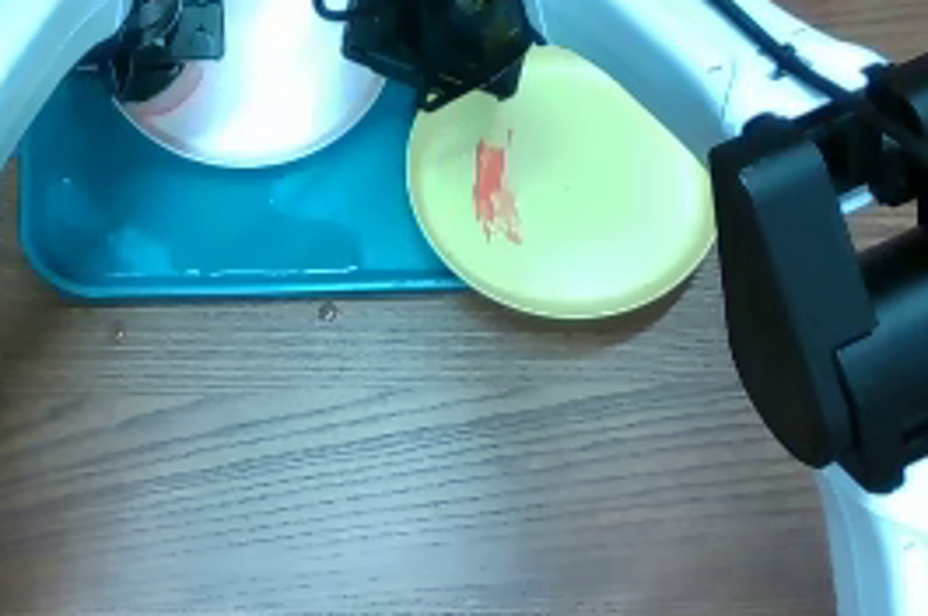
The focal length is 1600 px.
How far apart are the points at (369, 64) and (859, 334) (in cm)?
39.1
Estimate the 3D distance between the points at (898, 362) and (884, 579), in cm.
11.0
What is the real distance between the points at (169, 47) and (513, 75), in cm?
19.0
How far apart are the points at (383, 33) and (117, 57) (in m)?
0.144
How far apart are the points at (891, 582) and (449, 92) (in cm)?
37.8
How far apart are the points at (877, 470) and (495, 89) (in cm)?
36.7
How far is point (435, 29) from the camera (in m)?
0.836
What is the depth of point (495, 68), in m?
0.880
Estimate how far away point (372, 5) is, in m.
0.868
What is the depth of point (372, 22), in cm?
86.6
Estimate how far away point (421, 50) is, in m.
0.863
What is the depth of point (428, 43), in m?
0.852
